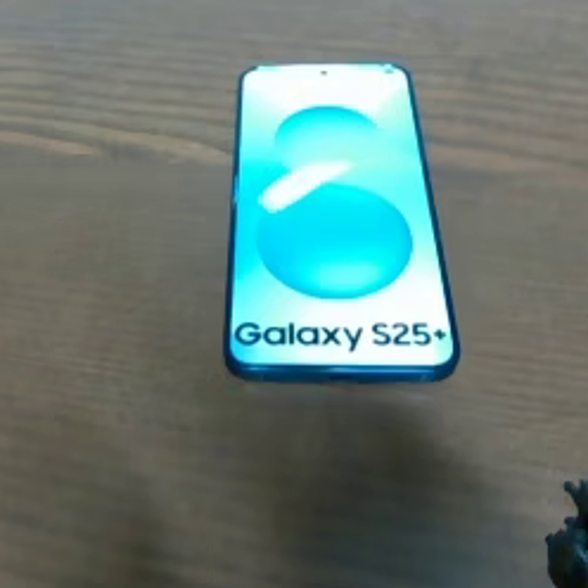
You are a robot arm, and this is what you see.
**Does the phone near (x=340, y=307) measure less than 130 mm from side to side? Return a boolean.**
true

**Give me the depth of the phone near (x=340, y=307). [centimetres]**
25.6 cm

